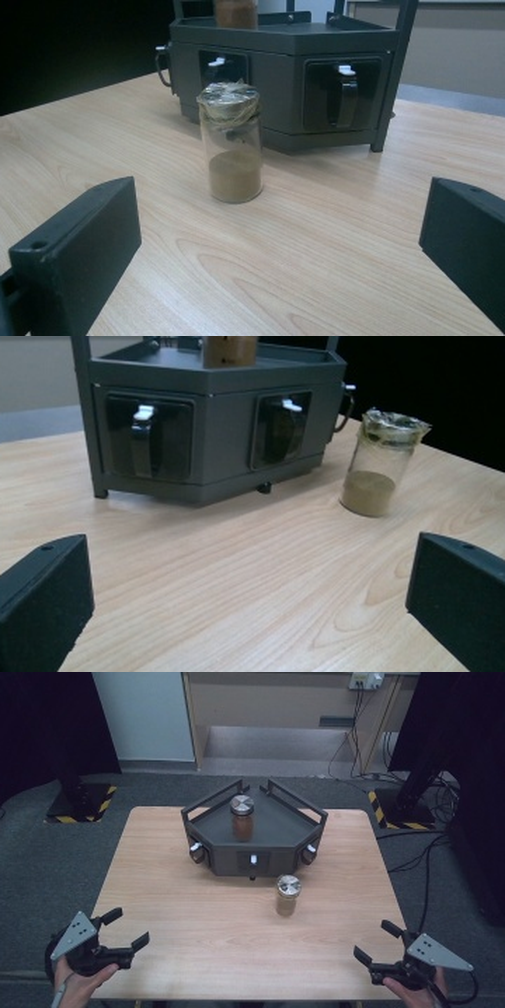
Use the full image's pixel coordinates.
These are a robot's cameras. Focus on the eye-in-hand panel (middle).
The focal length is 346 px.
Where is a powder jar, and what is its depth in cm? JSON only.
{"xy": [383, 460], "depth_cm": 46.5}
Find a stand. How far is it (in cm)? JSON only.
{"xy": [216, 424], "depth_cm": 41.6}
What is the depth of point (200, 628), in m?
0.306
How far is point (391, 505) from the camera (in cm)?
54.4
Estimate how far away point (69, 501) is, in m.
0.469
